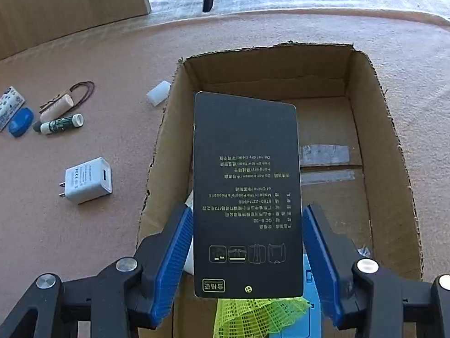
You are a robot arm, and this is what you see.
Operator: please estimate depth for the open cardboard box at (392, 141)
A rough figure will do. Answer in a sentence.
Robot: The open cardboard box at (392, 141) is at a depth of 0.18 metres.
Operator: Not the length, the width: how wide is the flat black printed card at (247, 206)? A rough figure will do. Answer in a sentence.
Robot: The flat black printed card at (247, 206) is roughly 0.05 metres across.
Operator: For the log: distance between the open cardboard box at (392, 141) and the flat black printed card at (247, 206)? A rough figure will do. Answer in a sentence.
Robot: The direct distance between the open cardboard box at (392, 141) and the flat black printed card at (247, 206) works out to 0.12 metres.
